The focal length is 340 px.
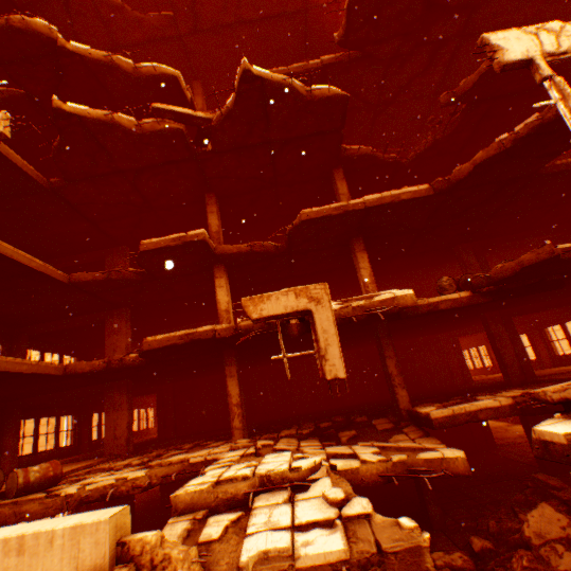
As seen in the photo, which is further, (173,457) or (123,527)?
(173,457)

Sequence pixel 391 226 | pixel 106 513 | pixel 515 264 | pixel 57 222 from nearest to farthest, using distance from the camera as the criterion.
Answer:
pixel 106 513, pixel 515 264, pixel 391 226, pixel 57 222

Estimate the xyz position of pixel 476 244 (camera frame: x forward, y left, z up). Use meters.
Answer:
(14.65, -8.11, 1.80)

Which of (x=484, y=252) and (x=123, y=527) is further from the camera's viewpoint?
(x=484, y=252)

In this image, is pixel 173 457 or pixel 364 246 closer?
pixel 173 457

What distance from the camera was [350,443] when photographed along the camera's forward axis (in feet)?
30.7

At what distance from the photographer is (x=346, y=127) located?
15.2 m

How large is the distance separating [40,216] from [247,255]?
8.00 meters

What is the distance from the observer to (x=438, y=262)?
16588 millimetres

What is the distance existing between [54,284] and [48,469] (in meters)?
5.93

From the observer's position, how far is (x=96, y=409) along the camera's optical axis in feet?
64.6

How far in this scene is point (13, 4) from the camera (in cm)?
1073

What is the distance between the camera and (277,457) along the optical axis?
6183 mm

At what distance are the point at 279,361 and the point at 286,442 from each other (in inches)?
357

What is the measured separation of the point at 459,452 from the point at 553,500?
126 inches

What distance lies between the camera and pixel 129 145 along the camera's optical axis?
390 inches

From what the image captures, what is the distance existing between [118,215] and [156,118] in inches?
208

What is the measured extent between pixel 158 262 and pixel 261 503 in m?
8.40

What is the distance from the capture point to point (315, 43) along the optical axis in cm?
1413

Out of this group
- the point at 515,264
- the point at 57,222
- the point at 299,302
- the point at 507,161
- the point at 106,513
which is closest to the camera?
the point at 106,513

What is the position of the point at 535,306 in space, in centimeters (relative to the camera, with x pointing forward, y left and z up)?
(1374, -984, -80)

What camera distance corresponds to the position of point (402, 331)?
48.5ft

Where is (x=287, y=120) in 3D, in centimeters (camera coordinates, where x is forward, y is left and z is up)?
(1015, -6, 508)
